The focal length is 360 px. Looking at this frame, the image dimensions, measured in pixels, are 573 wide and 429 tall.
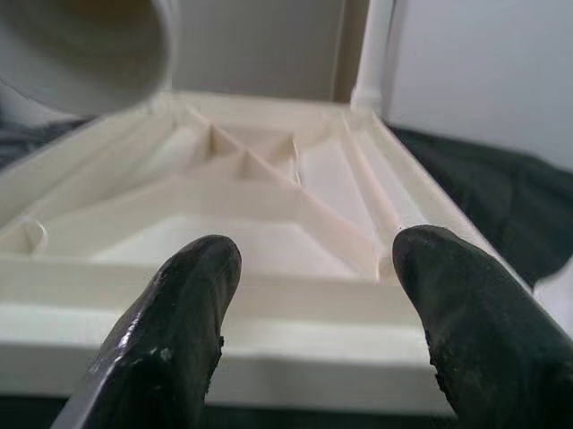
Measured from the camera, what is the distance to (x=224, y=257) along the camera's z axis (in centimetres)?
9.0

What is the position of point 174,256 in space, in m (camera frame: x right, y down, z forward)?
(-0.025, 0.010, 0.081)

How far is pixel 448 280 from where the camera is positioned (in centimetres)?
7.5

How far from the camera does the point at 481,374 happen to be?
0.063m

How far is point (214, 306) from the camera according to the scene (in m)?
0.078

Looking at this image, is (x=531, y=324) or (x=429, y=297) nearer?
(x=531, y=324)

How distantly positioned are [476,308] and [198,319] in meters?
0.051

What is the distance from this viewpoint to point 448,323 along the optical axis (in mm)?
73

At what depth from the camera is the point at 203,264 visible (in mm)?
80

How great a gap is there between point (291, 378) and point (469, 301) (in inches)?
2.89

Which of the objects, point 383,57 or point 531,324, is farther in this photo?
point 383,57

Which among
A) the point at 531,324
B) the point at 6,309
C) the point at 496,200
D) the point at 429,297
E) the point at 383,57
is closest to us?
the point at 531,324

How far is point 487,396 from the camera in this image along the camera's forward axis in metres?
0.061

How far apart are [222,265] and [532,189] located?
1.215 feet

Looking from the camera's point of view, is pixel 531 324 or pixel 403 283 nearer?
pixel 531 324

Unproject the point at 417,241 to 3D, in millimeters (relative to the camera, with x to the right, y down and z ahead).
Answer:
(33, 8, 91)

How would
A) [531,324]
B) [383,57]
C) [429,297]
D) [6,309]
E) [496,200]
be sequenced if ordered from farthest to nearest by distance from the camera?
[383,57] → [496,200] → [6,309] → [429,297] → [531,324]

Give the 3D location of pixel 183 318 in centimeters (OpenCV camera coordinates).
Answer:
(-1.8, 1.9, 6.5)

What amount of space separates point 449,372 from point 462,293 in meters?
0.016

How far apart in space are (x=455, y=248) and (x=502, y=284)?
13mm

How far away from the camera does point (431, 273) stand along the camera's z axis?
8.1 cm

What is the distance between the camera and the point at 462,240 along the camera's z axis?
0.085m

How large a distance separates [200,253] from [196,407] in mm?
32
